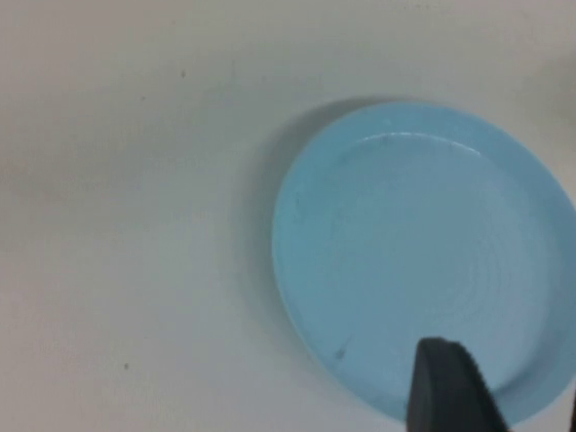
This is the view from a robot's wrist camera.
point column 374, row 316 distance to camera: 326 mm
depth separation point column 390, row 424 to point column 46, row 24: 70 mm
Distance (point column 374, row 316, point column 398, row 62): 183 mm
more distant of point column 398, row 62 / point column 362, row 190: Point column 398, row 62
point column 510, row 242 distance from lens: 363 mm
